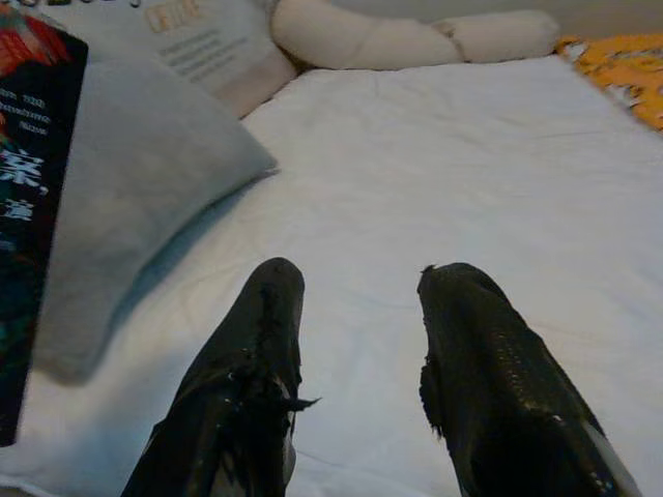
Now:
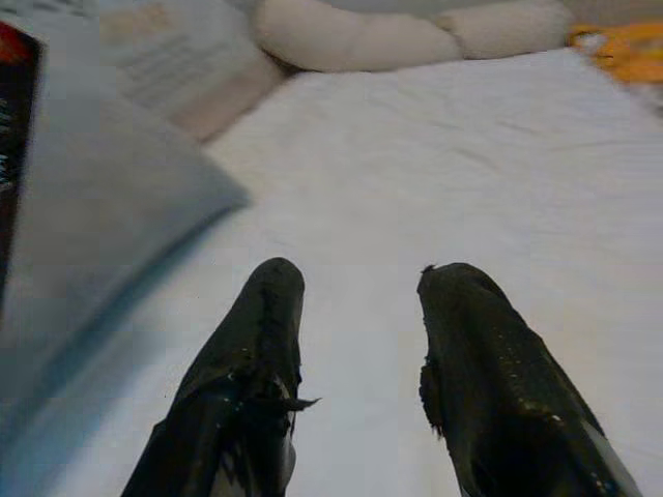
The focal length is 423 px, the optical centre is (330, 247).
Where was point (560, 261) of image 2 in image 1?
[535, 218]
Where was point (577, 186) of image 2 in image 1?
[554, 166]
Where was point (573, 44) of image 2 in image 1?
[559, 52]
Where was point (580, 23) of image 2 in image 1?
[567, 34]
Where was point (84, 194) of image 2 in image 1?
[155, 146]
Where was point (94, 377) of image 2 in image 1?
[162, 289]
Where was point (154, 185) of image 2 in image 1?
[205, 146]
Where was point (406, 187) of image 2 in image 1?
[410, 164]
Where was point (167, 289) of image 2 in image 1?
[212, 232]
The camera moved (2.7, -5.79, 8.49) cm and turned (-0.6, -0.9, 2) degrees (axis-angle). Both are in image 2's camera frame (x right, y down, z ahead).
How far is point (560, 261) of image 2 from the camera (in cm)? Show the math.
In image 1: (535, 218)
Lens distortion: small
With the camera's turn undone = (535, 218) rotated by (0.6, 0.9, -2) degrees = (542, 206)
Disparity in y = 206 - 261 = -55 px
Pixels from centre = 206 - 247 = -41 px
Depth = (focal length * move down - pixels from centre * move ahead) / disparity = (423 * (-5.79) - (-41) * 8.49) / (-55) = (-2449.17 - (-348.09)) / (-55) = -2101.08 / (-55) = 38.2 cm
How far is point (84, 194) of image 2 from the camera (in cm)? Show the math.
In image 1: (155, 146)
Lens distortion: small
With the camera's turn undone = (155, 146) rotated by (0.6, 0.9, -2) degrees = (159, 148)
Disparity in x = 159 - 84 = 75 px
Pixels from centre = 159 - 330 = -171 px
Depth = (focal length * move right - pixels from centre * move ahead) / disparity = (423 * 2.7 - (-171) * 8.49) / 75 = (1142.1 - (-1451.79)) / 75 = 2593.89 / 75 = 34.6 cm
